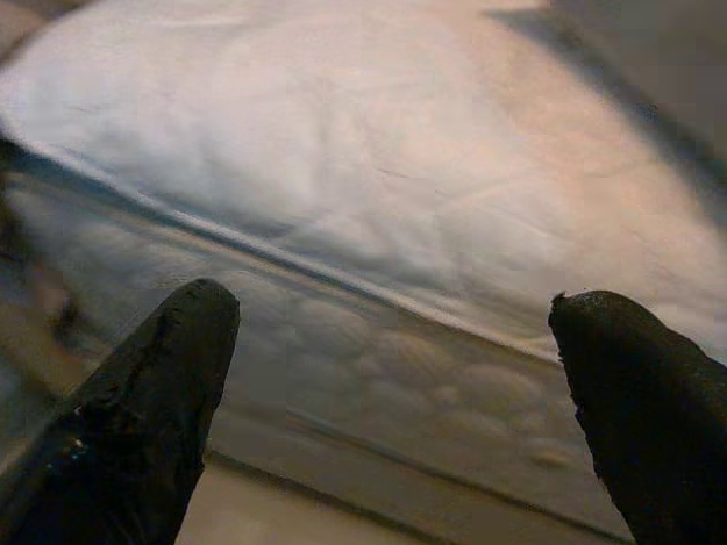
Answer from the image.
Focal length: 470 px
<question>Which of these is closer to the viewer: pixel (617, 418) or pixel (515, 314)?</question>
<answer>pixel (617, 418)</answer>
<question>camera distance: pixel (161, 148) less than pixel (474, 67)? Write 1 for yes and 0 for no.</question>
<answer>1</answer>
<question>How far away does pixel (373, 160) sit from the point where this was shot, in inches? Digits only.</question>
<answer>13.6</answer>
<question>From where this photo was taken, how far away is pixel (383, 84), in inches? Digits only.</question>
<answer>14.8</answer>
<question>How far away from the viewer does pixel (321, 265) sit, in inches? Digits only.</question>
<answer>13.5</answer>
